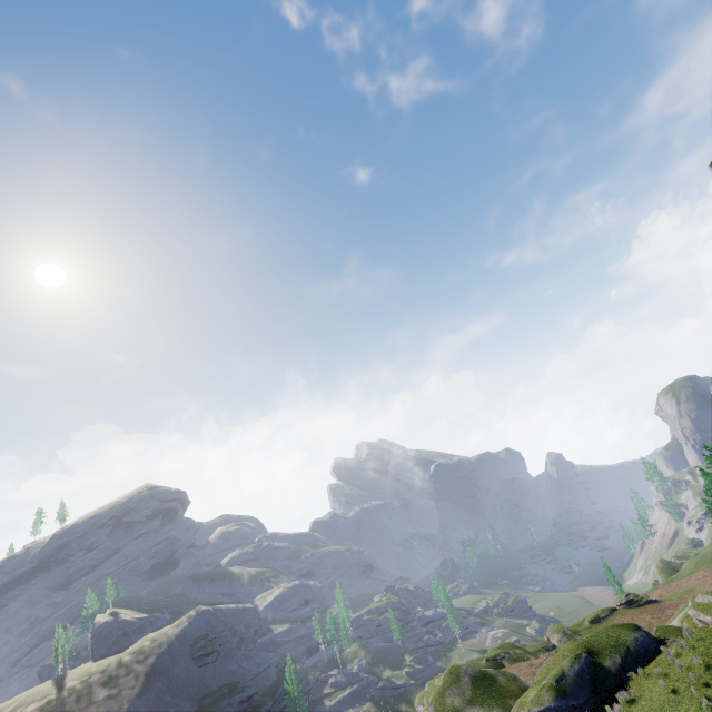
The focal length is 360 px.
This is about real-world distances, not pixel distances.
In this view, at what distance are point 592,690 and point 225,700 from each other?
3248 inches

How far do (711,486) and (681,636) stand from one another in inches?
1081

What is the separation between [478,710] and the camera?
30.2m

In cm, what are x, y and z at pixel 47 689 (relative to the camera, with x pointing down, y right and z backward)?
(6838, -6336, -7306)

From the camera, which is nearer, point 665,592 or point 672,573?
point 665,592

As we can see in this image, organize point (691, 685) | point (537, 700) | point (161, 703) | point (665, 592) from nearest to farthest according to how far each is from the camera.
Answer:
point (691, 685)
point (537, 700)
point (665, 592)
point (161, 703)

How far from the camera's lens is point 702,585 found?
196 feet

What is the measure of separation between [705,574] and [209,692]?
340 feet

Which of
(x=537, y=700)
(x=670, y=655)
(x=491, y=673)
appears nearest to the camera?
(x=670, y=655)

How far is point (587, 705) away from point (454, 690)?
10796mm

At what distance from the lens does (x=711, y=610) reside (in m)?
27.5

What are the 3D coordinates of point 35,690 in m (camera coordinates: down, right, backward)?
(68.73, -65.98, -73.19)

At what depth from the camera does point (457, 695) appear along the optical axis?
31.7 m

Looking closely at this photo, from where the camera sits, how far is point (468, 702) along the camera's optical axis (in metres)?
31.0

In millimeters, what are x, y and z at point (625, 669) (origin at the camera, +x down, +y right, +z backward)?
(24398, 21017, -27734)

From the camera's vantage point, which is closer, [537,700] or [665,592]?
[537,700]

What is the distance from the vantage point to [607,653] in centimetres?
2880

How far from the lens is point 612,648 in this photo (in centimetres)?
2897

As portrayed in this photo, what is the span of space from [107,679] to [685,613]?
4055 inches

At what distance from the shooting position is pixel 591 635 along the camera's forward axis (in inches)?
1204

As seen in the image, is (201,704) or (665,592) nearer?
(665,592)

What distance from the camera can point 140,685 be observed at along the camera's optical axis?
2936 inches

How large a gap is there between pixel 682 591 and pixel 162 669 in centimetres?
10527
